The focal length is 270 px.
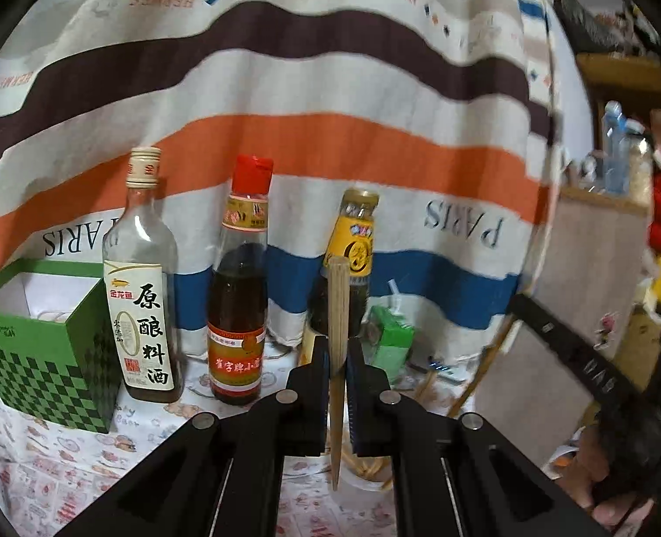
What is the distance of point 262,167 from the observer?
21.3cm

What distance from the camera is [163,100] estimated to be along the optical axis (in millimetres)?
206

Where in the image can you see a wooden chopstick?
(337, 298)

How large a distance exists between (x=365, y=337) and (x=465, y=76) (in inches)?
14.99

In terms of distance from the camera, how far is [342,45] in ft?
0.638

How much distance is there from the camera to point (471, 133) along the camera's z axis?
0.860 feet

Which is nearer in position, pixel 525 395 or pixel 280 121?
pixel 280 121

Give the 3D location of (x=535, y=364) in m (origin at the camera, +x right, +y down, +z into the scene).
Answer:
(0.307, 0.142, 0.298)

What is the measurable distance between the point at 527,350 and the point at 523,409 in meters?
0.098

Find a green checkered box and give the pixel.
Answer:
[50, 359]

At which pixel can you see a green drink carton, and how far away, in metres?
[389, 340], 0.302 metres

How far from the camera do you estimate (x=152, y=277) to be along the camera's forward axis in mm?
192

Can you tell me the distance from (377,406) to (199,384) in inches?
11.26

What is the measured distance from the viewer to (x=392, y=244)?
321 millimetres

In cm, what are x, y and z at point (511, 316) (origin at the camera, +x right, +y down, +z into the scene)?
(12.8, 3.3, 15.7)

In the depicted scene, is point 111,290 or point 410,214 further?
point 410,214

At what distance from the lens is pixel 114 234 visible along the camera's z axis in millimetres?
175

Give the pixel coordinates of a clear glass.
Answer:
[365,475]

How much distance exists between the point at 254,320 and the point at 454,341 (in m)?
0.225

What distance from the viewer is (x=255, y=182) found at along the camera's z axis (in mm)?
215

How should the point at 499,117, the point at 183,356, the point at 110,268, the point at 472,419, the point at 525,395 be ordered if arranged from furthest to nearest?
the point at 525,395 > the point at 183,356 > the point at 499,117 > the point at 110,268 > the point at 472,419
